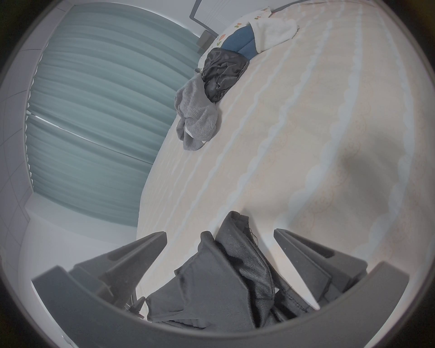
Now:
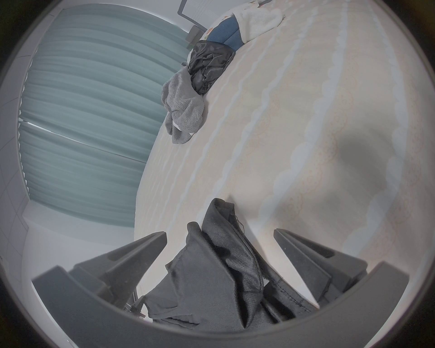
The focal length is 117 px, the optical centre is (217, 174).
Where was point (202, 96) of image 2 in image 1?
[215, 104]
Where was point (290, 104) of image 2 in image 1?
[307, 125]
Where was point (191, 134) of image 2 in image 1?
[203, 142]
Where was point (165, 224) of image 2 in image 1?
[172, 228]
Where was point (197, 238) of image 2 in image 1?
[211, 247]
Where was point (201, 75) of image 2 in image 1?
[215, 83]
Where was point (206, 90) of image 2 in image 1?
[219, 98]
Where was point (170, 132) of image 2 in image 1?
[181, 138]
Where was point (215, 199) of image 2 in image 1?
[232, 212]
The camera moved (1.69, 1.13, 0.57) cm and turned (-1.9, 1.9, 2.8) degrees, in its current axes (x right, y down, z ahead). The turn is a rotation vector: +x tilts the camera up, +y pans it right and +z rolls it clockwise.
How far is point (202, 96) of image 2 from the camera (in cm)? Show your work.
Match in image 1: (215, 104)
Lens distortion: too large to triangulate
Depth: about 32.8 cm
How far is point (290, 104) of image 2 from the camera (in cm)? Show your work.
Match in image 1: (307, 125)
Lens distortion: too large to triangulate
Depth: about 10.5 cm
